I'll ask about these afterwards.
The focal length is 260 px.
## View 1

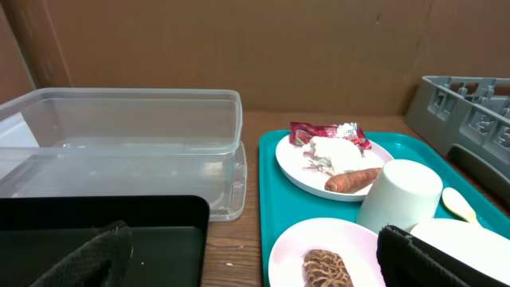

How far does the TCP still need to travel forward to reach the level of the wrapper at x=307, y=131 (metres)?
Looks like 0.34 meters.
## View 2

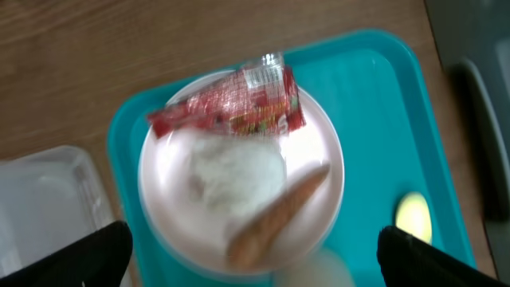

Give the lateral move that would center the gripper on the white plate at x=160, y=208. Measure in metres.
About 0.09 meters to the left, I think.
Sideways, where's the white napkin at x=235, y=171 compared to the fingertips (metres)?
Looks like 0.02 meters to the left.
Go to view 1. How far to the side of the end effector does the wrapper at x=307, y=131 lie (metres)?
Roughly 0.09 meters to the right for the wrapper at x=307, y=131.
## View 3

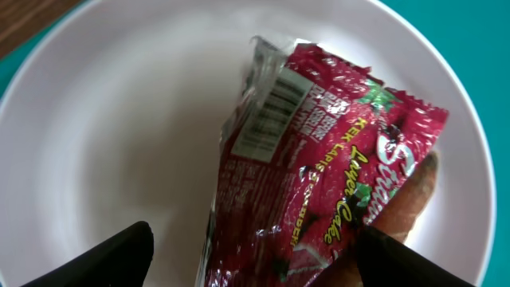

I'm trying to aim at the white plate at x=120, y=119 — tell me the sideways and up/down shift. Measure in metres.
0.06 meters to the left and 0.03 meters up should do it.
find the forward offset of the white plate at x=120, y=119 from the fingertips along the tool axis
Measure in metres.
Around 0.03 meters to go.
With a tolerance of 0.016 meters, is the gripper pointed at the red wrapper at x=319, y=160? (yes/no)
No.
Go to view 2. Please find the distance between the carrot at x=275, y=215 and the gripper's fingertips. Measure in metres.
I estimate 0.14 meters.
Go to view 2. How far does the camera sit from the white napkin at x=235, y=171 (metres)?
Looks like 0.23 meters.
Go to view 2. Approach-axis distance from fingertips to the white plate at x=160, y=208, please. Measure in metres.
0.12 meters or so.
